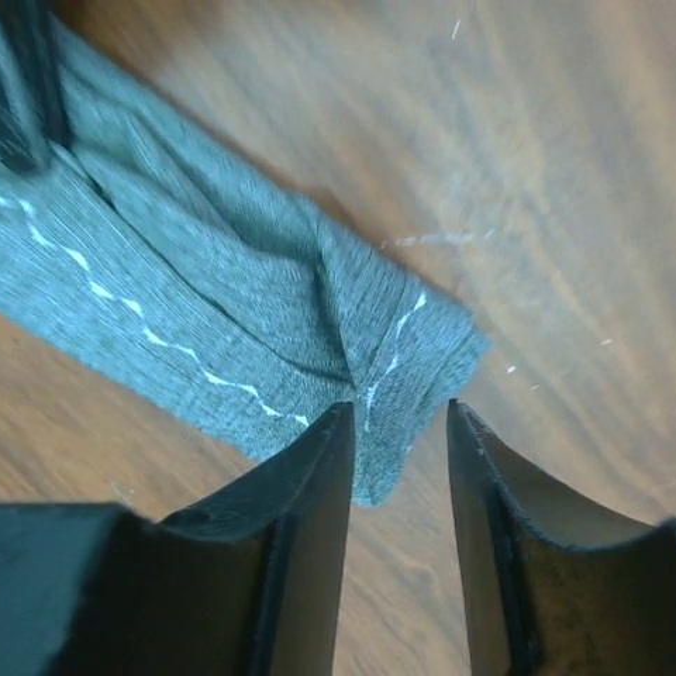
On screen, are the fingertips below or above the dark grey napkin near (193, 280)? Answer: In the image, the fingertips are below the dark grey napkin near (193, 280).
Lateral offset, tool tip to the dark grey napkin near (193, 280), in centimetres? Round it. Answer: 6 cm left or so.
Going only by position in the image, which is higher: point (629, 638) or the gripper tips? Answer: In the image, the gripper tips appear higher than point (629, 638).
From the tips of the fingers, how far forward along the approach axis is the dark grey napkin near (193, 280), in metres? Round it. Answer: It's 0.04 m.
